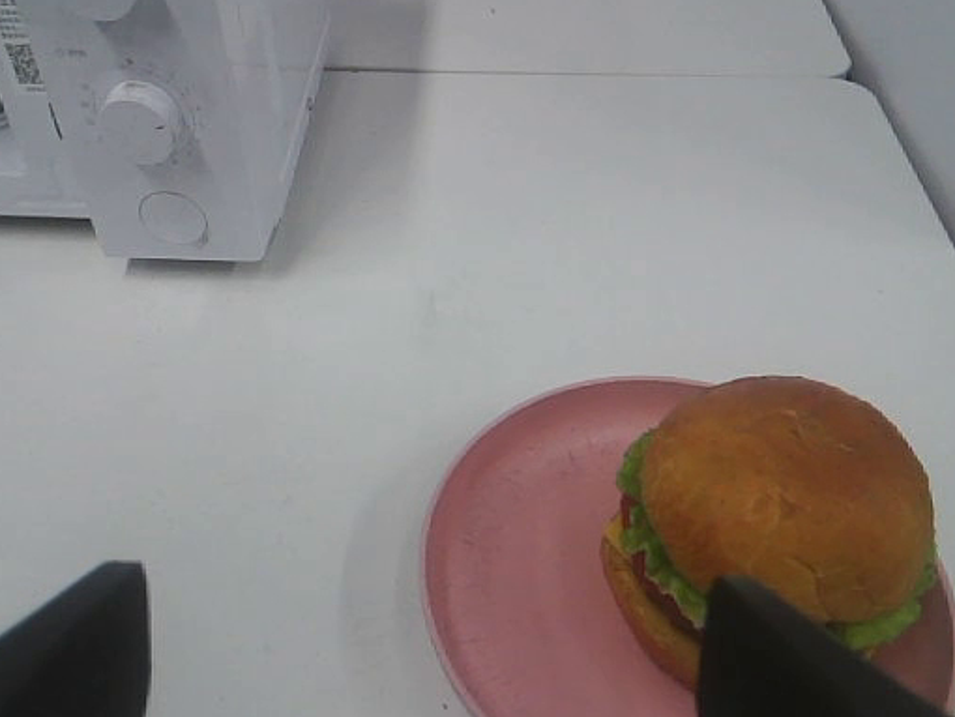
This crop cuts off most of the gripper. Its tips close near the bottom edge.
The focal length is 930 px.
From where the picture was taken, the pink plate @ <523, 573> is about 381 mm away.
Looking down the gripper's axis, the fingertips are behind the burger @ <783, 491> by 168 mm.
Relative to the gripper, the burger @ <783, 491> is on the right.
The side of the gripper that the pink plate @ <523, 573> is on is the right.
